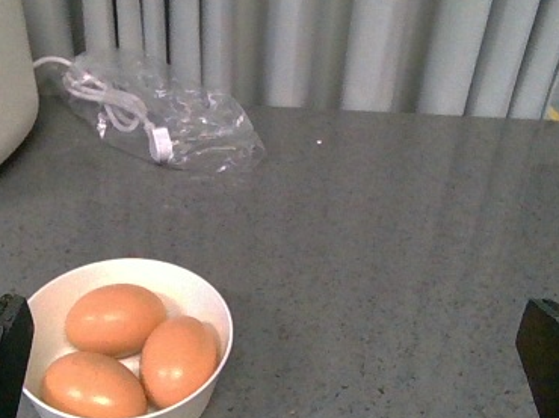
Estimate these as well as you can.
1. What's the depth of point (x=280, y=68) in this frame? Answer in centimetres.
71.8 cm
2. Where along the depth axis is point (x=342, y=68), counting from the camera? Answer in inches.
28.8 in
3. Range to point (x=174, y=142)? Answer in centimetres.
56.9 cm
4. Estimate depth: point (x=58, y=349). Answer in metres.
0.342 m
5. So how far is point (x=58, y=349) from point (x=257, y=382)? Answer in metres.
0.118 m
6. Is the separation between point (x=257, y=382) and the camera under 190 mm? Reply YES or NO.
NO
